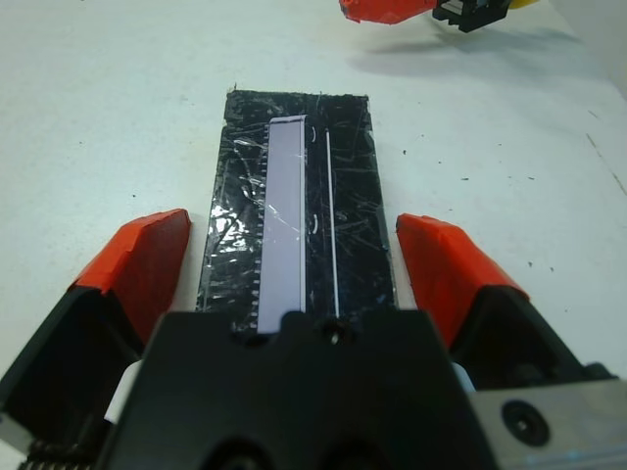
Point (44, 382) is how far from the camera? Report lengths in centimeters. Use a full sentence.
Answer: The distance from the camera to point (44, 382) is 5.8 centimeters.
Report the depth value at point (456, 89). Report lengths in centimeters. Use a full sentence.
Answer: The distance between the lens and point (456, 89) is 17.6 centimeters.
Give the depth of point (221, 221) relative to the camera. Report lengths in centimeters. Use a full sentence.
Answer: The picture puts point (221, 221) at a depth of 10.4 centimeters.
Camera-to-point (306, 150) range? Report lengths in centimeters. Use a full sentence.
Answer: The camera depth at point (306, 150) is 12.0 centimeters.
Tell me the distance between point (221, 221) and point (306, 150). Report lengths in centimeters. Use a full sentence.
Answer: The vector from point (221, 221) to point (306, 150) has a length of 4.6 centimeters.
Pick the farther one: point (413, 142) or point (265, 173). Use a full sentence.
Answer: Comparing how far point (413, 142) and point (265, 173) are from the camera, the farther is point (413, 142).
